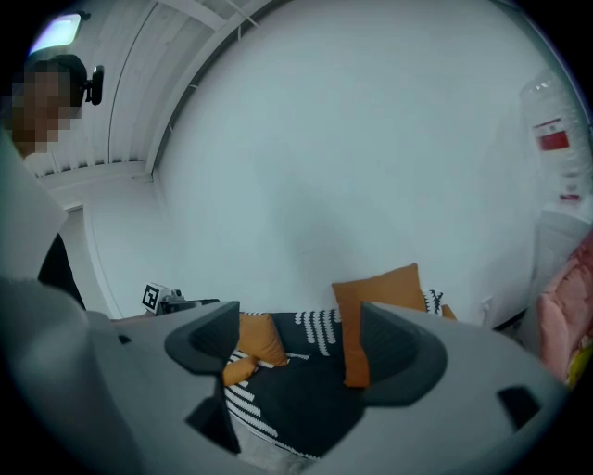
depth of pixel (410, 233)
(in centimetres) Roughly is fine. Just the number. 47
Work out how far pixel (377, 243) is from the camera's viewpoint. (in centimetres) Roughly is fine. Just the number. 54
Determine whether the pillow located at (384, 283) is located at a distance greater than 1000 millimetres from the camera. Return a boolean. False
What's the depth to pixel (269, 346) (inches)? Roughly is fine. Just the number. 30
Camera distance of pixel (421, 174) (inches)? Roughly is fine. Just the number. 16
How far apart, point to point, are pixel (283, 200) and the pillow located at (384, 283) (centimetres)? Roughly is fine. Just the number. 59
